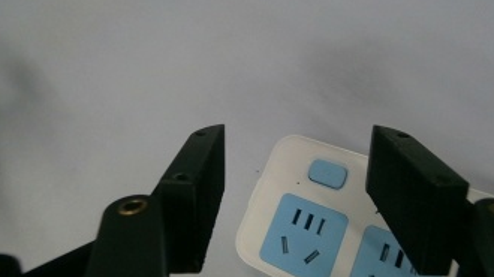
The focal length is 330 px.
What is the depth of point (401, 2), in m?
0.222
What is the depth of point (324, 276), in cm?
14.4
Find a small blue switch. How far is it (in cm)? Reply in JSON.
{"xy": [330, 172], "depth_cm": 16.1}
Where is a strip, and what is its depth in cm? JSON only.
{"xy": [322, 222], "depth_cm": 15.3}
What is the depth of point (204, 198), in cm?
7.9
